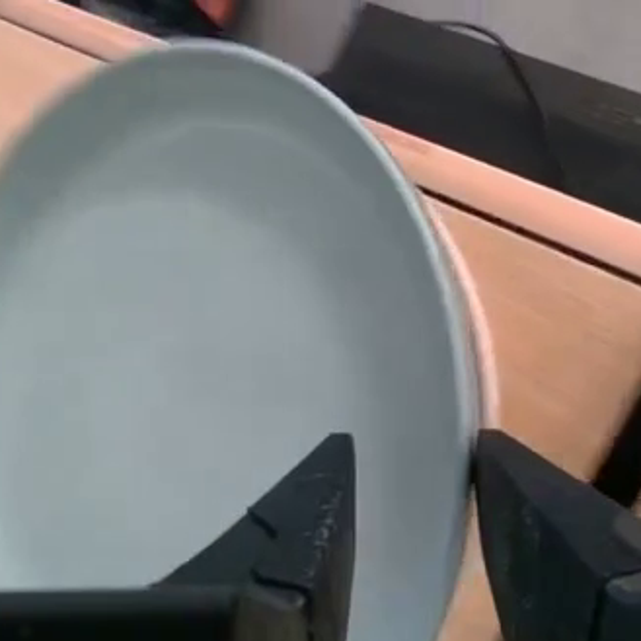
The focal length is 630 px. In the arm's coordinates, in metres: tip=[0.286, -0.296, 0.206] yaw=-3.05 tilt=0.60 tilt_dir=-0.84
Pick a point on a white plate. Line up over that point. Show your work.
White plate: pixel (199, 312)
Going straight down, the gripper lands at: (486, 447)
Offset right in the picture ≈ -0.073 m
Offset up in the picture ≈ 0.036 m
Picture right, in the arm's axes = (cos(yaw), sin(yaw)) = (cos(-3.05), sin(-3.05)) = (-0.996, -0.091)
Picture up, in the arm's axes = (-sin(yaw), cos(yaw)) = (0.091, -0.996)
Move = offset right · picture right + offset up · picture up = -0.073 · (-0.996, -0.091) + 0.036 · (0.091, -0.996) = (0.076, -0.029) m
Goal = tip + move = (0.286, -0.296) + (0.076, -0.029) = (0.362, -0.325) m
Length of the move = √(0.076² + (-0.029)²) = 0.081 m
Lined up to begin with (within 0.02 m)? 0.081 ≥ 0.02, so no
